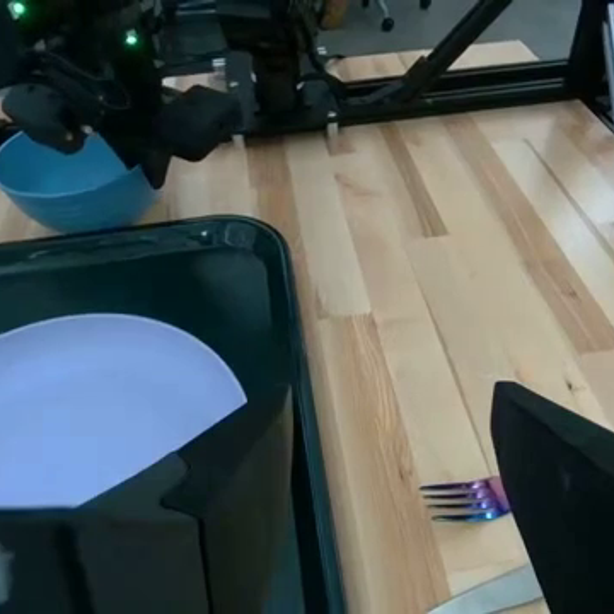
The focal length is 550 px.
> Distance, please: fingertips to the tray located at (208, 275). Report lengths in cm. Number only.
38.8
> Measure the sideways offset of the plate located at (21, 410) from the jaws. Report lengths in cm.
left by 23.2
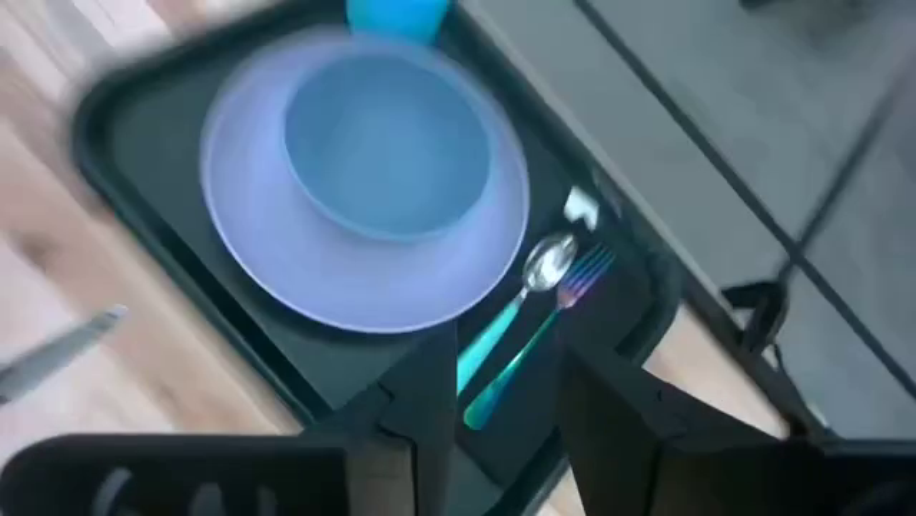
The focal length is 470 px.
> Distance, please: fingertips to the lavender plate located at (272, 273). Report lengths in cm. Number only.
24.7
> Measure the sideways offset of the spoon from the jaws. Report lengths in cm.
right by 6.5
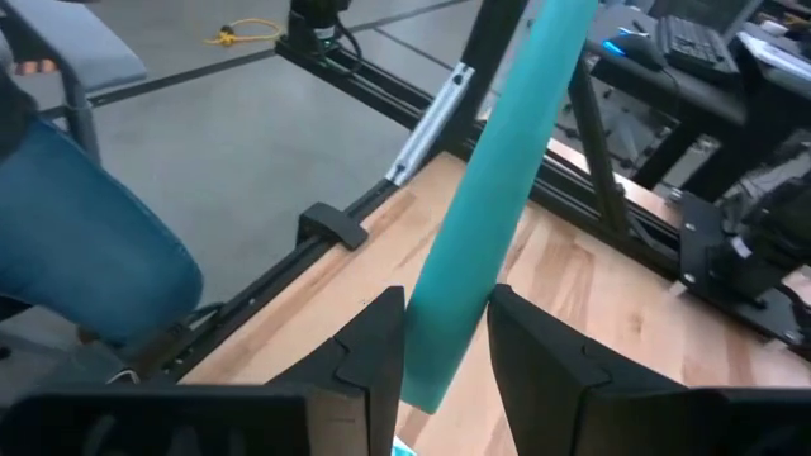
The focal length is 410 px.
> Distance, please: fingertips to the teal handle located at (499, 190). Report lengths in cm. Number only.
3.2
